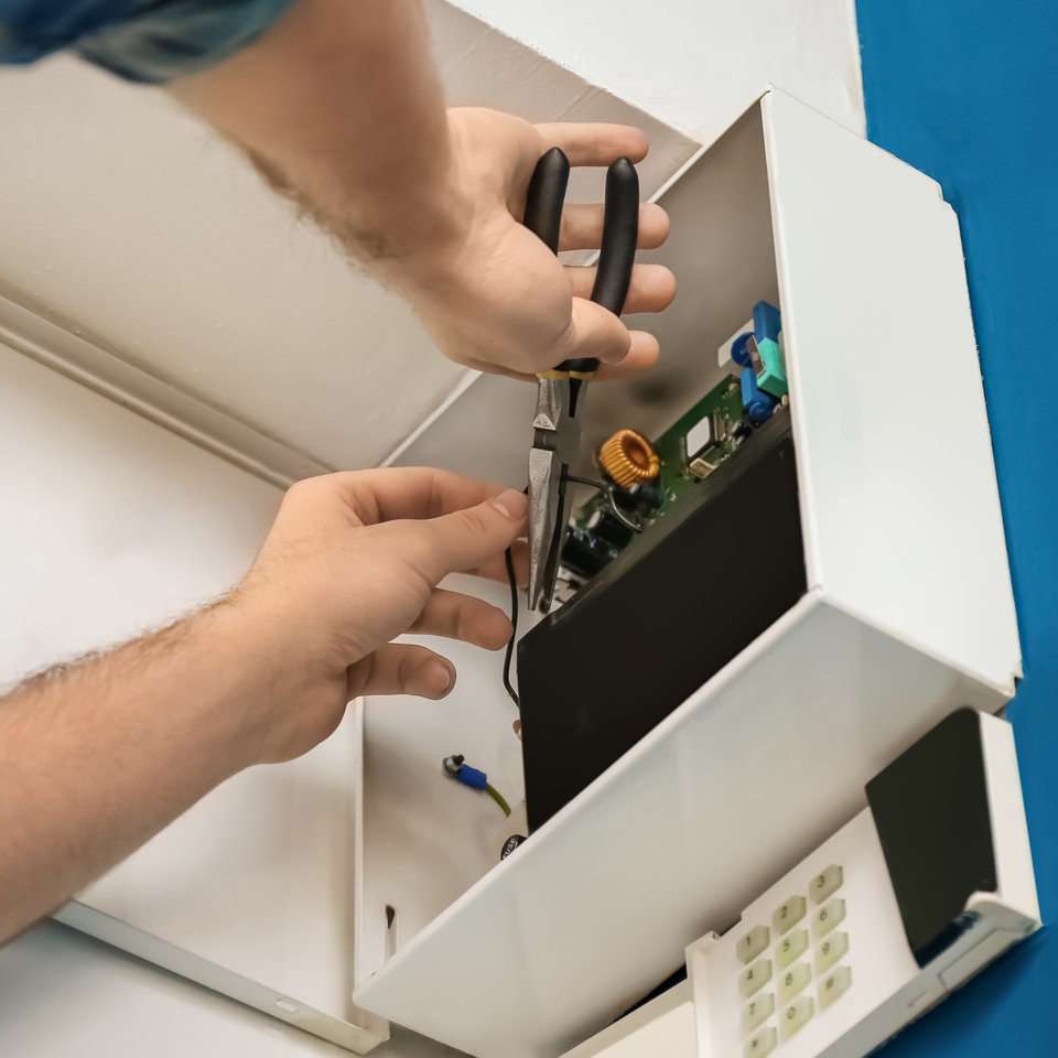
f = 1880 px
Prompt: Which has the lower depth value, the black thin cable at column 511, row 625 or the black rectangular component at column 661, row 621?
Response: the black rectangular component

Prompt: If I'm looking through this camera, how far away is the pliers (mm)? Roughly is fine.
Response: 662 millimeters

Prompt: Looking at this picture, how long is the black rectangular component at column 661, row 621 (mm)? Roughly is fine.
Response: 150 millimeters

